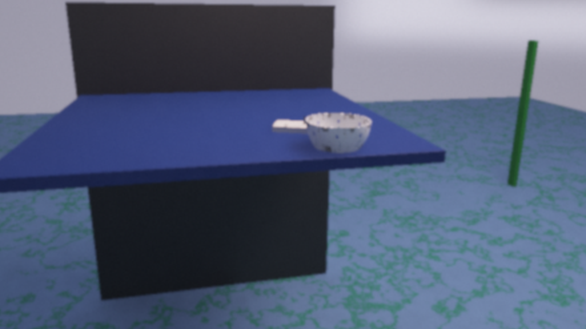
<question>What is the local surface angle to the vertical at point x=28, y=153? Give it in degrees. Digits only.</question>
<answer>90</answer>
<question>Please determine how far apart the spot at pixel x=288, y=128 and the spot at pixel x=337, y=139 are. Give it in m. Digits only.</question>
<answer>0.214</answer>
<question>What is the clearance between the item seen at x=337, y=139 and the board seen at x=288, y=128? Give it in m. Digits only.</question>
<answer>0.057</answer>
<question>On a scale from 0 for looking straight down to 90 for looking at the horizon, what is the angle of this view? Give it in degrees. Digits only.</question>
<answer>71</answer>
